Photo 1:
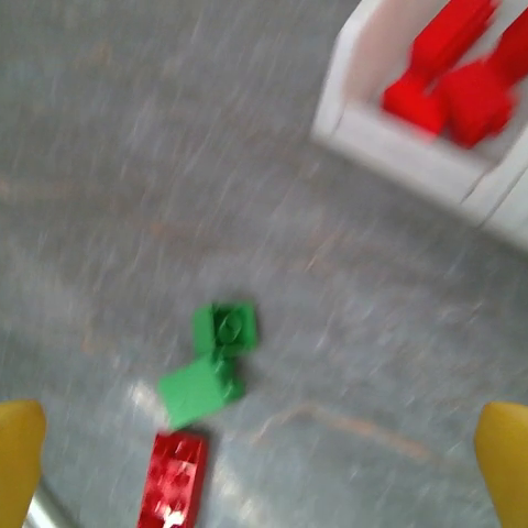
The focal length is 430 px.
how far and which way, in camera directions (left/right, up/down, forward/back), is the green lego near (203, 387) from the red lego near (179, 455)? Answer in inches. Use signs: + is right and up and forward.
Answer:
(0.6, 1.8, -0.4)
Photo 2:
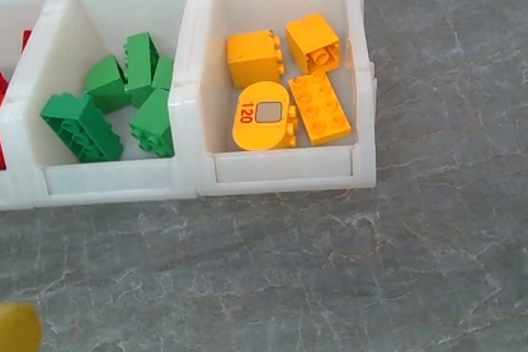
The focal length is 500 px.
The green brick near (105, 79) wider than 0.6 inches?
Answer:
Yep.
